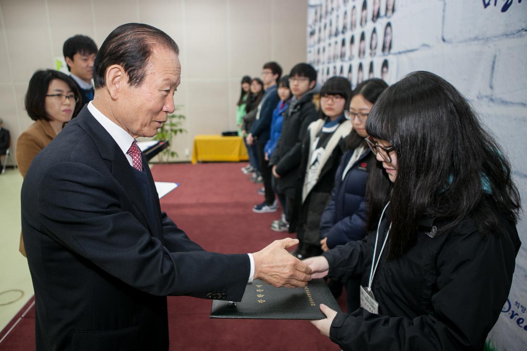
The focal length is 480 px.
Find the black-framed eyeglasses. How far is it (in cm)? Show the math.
Pixel: (64, 97)
Edges: (46, 95), (78, 99)
Size in pixels = √((78 − 46)² + (99 − 95)²) = 32 px
Actual size ≈ 13.7 cm
Distance from the camera = focal length × actual size / size in pixels = 480 × 13.7 / 32 = 205.5 cm
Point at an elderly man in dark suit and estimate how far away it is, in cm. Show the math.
Pixel: (122, 215)
Edges: (114, 31), (129, 347)
Size in pixels = √((129 − 114)² + (347 − 31)²) = 316 px
Actual size ≈ 72.4 cm
Distance from the camera = focal length × actual size / size in pixels = 480 × 72.4 / 316 = 110.0 cm
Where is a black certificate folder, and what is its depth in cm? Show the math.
Pixel: (278, 302)
Edges: (211, 309), (333, 298)
Size in pixels = √((333 − 211)² + (309 − 298)²) = 122 px
Actual size ≈ 32.2 cm
Distance from the camera = focal length × actual size / size in pixels = 480 × 32.2 / 122 = 126.7 cm
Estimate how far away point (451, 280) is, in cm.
104.4
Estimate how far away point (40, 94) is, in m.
2.00
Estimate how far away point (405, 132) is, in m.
1.07
